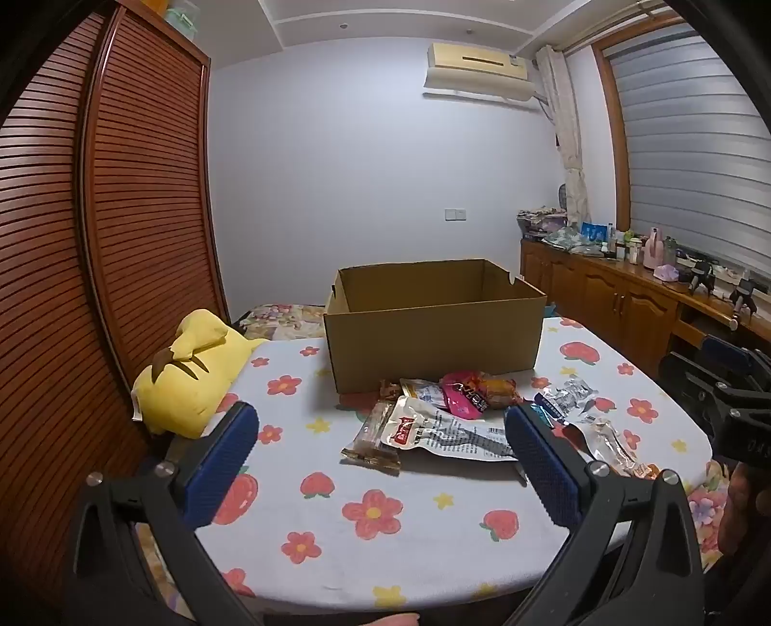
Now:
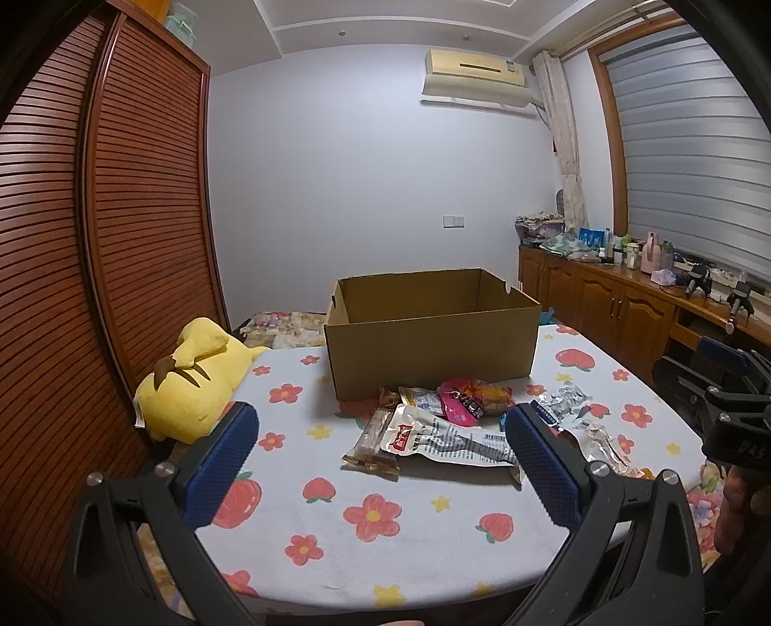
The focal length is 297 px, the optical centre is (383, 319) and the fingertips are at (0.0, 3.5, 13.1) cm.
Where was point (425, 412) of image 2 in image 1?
[427, 404]
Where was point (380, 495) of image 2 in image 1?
[381, 491]
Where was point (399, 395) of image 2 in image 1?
[401, 387]
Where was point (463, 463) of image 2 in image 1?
[467, 457]
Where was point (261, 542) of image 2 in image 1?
[259, 540]
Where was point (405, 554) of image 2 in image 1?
[406, 552]
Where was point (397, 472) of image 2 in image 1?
[398, 466]
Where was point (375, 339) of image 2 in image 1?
[376, 329]
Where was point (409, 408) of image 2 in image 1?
[411, 400]
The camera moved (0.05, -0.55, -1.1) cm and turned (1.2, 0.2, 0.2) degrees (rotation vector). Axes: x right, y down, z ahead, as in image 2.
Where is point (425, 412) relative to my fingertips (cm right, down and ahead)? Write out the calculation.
Match in image 1: (427, 404)
Lens distortion: small
Corrected for the turn = (427, 404) rotated by (-1.2, -0.2, -0.2) degrees = (427, 411)
Shift in x = 427 − 425 = 2 px, too small to triangulate
Depth ≈ 33.8 cm
Right of the camera ≈ 5.0 cm
Down from the camera ≈ 11.0 cm
From the fingertips = (right, down, depth) − fingertips = (5.0, 11.0, 33.8) − (0.0, 3.5, 13.1) = (5.0, 7.5, 20.7) cm
If I closed now, would that point be between the fingertips? no
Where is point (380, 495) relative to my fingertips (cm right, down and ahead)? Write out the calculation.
Match in image 1: (381, 491)
Lens distortion: too large to triangulate
Depth ≈ 26.3 cm
Right of the camera ≈ -0.3 cm
Down from the camera ≈ 17.9 cm
From the fingertips = (right, down, depth) − fingertips = (-0.3, 17.9, 26.3) − (0.0, 3.5, 13.1) = (-0.3, 14.4, 13.2) cm
If I closed now, would that point be between the fingertips? no
